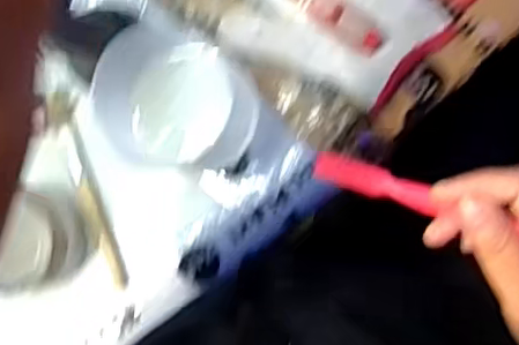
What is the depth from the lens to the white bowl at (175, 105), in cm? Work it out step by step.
Opposite edges: (91, 98), (258, 99)
Real size across the line of sight ≈ 11.8 cm
Size in the image = sqrt((258 - 91)^2 + (99 - 98)^2) = 167 px
Focal length ≈ 720 px
Depth = focal length * real size / size in the image = 720 * 11.8 / 167 = 50.9 cm
